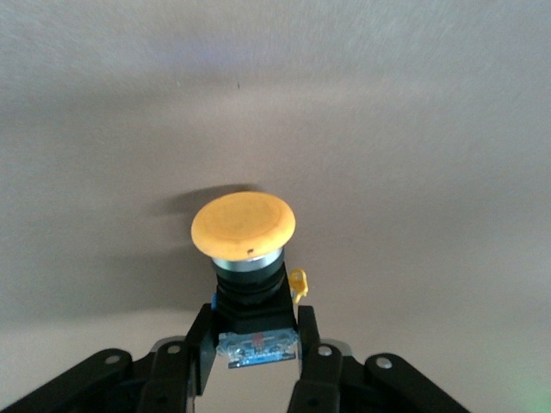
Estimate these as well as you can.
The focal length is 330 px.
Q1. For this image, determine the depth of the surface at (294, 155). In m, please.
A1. The camera is 0.142 m from the surface at (294, 155).

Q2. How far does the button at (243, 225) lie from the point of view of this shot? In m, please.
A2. 0.121 m or so.

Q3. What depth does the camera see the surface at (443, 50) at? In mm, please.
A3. That's 130 mm.

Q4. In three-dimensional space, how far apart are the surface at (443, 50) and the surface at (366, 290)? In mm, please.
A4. That's roughly 125 mm.

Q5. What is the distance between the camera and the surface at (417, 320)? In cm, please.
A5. Depth: 21.0 cm.

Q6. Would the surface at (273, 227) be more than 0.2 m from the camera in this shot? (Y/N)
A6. N.

